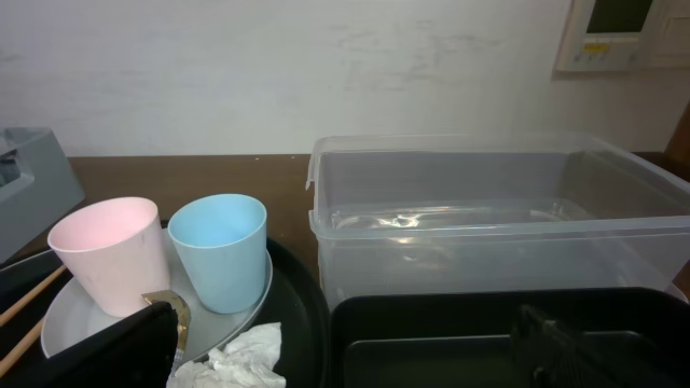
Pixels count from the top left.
1. Which of the image's two halves, left or right, should you print if you want the light-blue cup in the print?
left
2. To blur out the light-blue cup for privacy, which half of the image can stay sharp, left or right?
right
3. Suppose the white napkin seen at 238,366 gets flicked horizontally so it leaves the picture as soon as possible. Does it go left or right?
left
